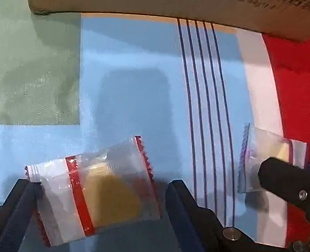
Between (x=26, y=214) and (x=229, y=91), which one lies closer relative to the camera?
(x=26, y=214)

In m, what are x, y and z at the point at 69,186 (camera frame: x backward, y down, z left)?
(-0.114, 0.029, 0.040)

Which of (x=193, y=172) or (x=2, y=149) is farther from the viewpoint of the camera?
(x=193, y=172)

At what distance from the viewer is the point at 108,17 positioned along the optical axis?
5.61 inches

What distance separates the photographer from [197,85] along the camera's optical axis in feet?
0.50

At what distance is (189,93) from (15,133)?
10.1 centimetres

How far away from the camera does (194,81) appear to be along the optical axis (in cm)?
15.3

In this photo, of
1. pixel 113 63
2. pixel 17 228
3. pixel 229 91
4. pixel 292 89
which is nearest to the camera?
pixel 17 228

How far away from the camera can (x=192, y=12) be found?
15.0 centimetres

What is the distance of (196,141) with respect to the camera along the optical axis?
14.6 cm

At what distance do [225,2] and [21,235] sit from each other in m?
0.17

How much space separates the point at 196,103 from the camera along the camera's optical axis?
5.91 inches

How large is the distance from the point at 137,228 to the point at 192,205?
43 mm

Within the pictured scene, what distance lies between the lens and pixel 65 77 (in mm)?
128

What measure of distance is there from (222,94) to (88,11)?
97 millimetres

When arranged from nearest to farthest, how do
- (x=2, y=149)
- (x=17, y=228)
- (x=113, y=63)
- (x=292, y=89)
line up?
(x=17, y=228) → (x=2, y=149) → (x=113, y=63) → (x=292, y=89)

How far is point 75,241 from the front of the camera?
114 millimetres

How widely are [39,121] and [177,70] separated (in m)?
0.09

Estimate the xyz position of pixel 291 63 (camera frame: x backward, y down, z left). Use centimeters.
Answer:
(-19.1, -5.1, -12.0)

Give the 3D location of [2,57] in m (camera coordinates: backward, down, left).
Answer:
(-0.118, -0.039, 0.083)

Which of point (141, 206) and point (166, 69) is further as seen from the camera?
point (166, 69)

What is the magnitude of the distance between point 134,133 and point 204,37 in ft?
0.27

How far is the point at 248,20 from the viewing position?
6.42 inches
